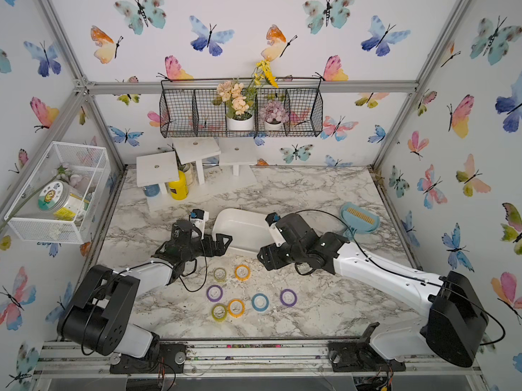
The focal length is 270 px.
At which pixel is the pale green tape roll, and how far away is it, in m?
(220, 274), 0.912 m
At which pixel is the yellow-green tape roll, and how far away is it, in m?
(219, 311), 0.836 m
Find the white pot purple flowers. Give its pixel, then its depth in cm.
(273, 114), 88.7 cm
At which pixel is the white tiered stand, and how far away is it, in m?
(161, 170), 1.012 m
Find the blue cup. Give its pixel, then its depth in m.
(153, 190), 1.078 m
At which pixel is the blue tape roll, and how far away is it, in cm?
(254, 296), 86.2 cm
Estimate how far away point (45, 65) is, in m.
0.802
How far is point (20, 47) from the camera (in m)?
0.733
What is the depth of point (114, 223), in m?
1.054
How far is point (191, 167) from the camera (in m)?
1.115
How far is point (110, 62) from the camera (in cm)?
91.1
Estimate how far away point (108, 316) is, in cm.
44.3
